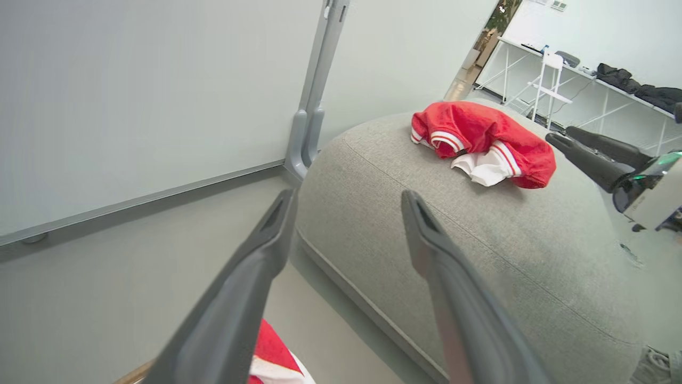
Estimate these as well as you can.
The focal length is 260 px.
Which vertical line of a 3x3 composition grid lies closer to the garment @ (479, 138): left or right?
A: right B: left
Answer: A
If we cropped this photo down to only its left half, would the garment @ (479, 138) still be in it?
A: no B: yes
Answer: A
